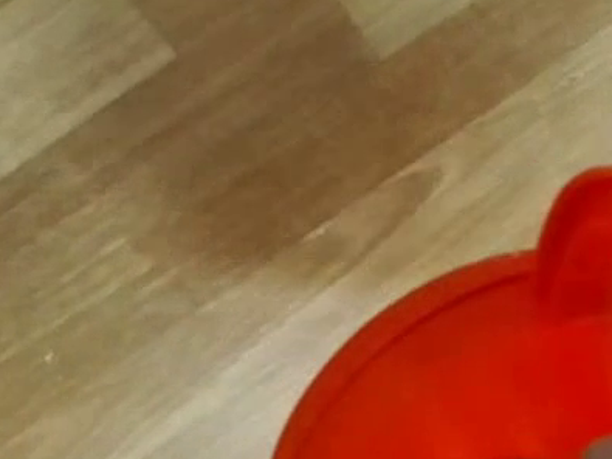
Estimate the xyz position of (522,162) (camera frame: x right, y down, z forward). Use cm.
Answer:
(5.6, -1.8, 29.1)

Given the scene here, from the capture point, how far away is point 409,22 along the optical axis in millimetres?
264

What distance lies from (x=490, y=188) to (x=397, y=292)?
0.124ft

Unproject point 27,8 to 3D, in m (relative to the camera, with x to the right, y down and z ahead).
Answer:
(-0.053, -0.044, 0.247)

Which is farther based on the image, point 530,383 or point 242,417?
point 242,417

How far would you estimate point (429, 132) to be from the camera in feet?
0.921

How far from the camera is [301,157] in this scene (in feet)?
0.910

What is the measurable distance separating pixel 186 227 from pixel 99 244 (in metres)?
0.019

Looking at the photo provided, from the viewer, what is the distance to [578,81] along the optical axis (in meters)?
0.281

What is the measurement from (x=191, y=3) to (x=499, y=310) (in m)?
0.103

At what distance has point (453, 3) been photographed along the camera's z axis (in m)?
0.263

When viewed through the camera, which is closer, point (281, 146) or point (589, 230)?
point (589, 230)

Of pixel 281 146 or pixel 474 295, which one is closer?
pixel 474 295

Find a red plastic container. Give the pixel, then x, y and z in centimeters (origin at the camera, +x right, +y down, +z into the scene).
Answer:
[440, 414], at (2.2, 3.0, 18.5)

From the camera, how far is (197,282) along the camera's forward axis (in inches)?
11.45

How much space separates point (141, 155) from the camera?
0.882 ft

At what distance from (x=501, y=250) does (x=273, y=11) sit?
0.092 metres

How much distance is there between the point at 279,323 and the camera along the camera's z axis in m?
0.303
